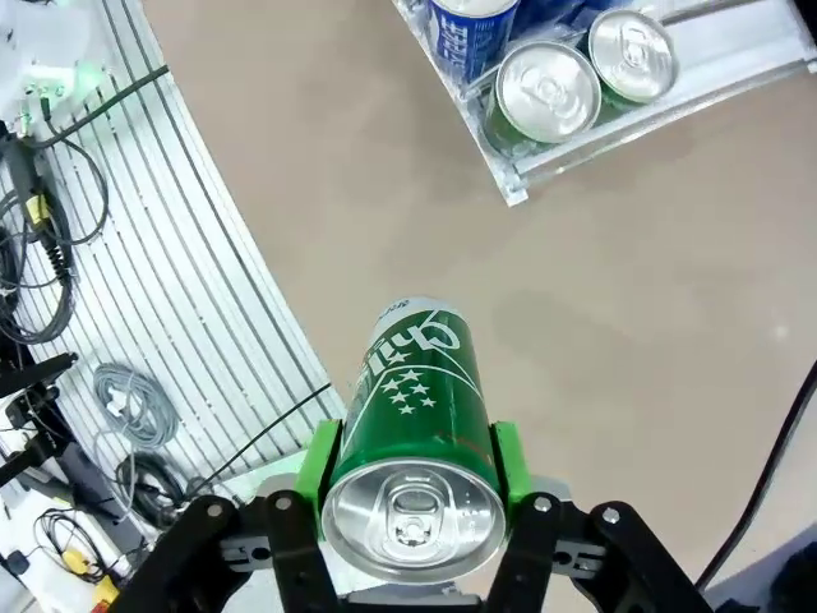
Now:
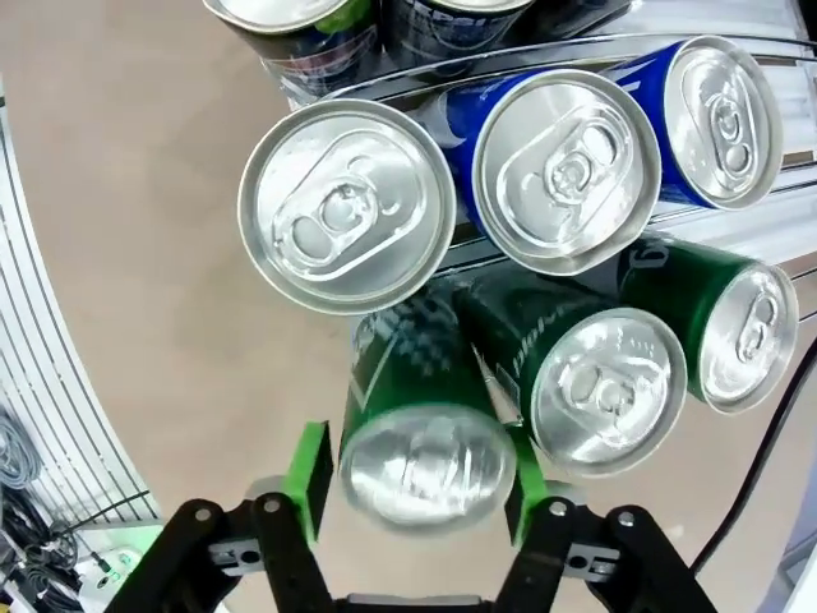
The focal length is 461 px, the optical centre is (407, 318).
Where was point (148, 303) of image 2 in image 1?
[310, 171]
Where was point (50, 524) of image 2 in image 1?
[185, 484]
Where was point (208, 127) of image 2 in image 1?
[343, 41]
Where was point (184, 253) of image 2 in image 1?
[337, 127]
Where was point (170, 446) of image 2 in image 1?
[331, 295]
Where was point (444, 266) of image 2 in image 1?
hidden
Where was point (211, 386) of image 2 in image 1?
[366, 227]
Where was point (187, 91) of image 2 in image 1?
[322, 23]
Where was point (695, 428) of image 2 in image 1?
[754, 217]
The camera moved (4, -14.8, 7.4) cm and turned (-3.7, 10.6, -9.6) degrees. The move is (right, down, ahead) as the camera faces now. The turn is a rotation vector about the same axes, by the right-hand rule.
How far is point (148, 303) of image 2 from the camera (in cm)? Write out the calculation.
In image 1: (310, 171)
Lens distortion: too large to triangulate
Estimated depth ≈ 25.3 cm
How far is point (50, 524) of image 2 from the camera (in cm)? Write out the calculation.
In image 1: (185, 484)
Lens distortion: too large to triangulate
Estimated depth ≈ 47.0 cm
